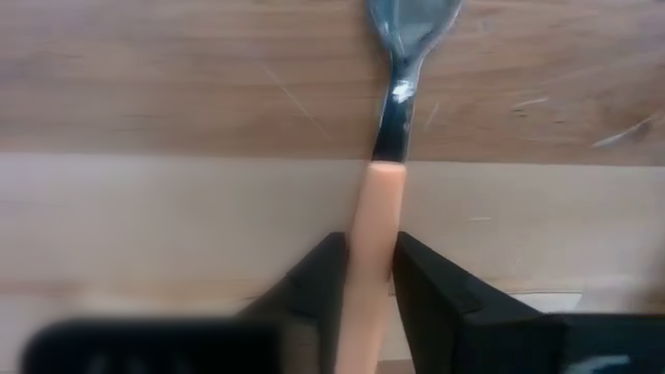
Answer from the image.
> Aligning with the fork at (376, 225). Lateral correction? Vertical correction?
0.1 centimeters right, then 1.1 centimeters up.
